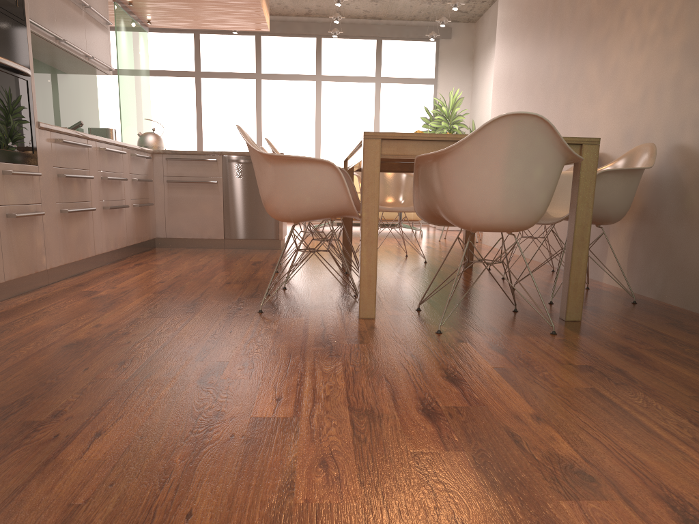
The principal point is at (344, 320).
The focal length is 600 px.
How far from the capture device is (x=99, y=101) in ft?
33.5

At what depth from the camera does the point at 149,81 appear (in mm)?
8029

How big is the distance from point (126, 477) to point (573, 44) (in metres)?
4.66

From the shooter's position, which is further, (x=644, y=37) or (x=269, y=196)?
(x=644, y=37)

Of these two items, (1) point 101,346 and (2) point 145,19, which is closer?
(1) point 101,346

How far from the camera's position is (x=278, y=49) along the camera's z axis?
10165 millimetres

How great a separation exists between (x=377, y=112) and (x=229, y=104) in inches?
100

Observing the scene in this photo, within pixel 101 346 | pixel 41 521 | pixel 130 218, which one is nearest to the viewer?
pixel 41 521

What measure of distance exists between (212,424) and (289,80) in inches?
387

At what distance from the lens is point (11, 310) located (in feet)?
9.02

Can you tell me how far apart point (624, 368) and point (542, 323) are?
713mm

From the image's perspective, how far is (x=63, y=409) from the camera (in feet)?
5.06

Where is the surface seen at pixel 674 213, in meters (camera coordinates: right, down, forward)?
(1.77, -0.58, 3.24)

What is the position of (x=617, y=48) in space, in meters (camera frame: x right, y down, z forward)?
(1.75, -1.75, 3.88)

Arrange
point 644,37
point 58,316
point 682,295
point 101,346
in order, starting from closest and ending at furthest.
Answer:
point 101,346
point 58,316
point 682,295
point 644,37

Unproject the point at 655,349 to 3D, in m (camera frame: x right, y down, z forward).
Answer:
(1.18, 0.11, 2.28)

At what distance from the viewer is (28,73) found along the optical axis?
310cm

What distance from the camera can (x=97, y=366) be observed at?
75.4 inches

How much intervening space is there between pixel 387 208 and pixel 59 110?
2961mm

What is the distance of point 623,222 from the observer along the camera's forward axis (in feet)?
12.4

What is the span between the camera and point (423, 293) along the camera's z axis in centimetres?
346

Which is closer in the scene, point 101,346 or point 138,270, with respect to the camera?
point 101,346

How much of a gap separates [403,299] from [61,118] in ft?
12.4
